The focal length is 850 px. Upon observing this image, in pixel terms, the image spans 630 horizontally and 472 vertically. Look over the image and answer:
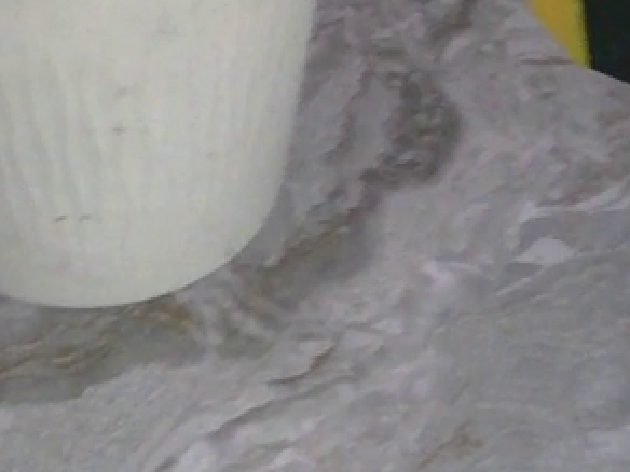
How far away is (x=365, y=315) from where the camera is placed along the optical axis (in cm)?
46.0

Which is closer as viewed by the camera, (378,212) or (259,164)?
(259,164)

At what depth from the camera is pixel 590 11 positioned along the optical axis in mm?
251

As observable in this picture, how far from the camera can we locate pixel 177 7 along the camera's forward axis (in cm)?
30.1

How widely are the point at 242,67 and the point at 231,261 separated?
0.148 metres

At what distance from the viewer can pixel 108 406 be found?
1.362ft

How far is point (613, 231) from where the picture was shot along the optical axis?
1.688ft

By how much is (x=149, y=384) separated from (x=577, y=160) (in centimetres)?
30.7

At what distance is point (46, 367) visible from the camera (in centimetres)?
42.6

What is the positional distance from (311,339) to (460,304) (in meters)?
0.086

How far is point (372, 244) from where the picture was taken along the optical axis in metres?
0.492

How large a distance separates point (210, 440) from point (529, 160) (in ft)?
0.901

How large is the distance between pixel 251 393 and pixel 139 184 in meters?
0.121

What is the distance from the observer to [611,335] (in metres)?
0.466

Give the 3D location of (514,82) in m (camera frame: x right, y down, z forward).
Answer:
(0.142, -0.109, 0.595)

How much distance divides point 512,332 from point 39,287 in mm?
248

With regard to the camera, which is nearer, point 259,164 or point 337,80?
point 259,164

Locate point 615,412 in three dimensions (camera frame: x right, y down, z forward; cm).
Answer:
(15.2, 8.9, 43.7)

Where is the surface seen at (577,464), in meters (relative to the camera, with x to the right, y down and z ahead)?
(0.126, 0.109, 0.417)

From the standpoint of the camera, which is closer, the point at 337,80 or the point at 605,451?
the point at 605,451

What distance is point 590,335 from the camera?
0.466 meters

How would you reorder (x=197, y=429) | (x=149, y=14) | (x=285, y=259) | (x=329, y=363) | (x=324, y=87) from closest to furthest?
(x=149, y=14) < (x=197, y=429) < (x=329, y=363) < (x=285, y=259) < (x=324, y=87)

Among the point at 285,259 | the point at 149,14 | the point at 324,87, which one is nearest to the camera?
the point at 149,14
